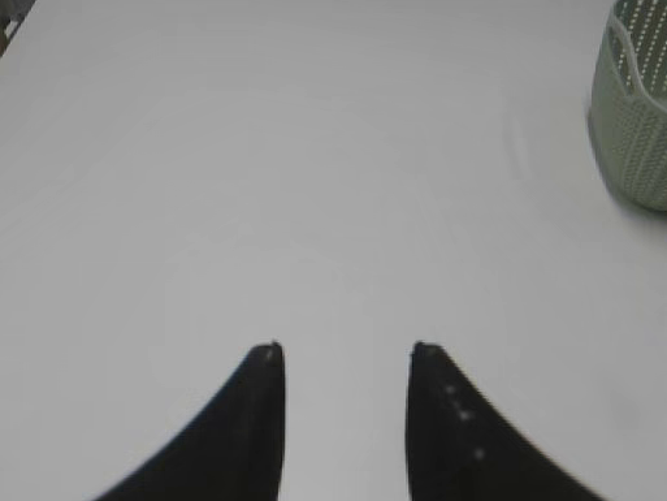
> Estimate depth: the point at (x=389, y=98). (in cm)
Around 53.5 centimeters
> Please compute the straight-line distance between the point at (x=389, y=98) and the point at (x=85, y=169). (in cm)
Around 24.9 centimeters
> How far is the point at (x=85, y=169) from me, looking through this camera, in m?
Around 0.469 meters
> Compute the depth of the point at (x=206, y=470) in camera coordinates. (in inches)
Around 3.1 inches
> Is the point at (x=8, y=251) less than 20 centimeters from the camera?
No
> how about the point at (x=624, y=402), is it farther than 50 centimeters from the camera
No
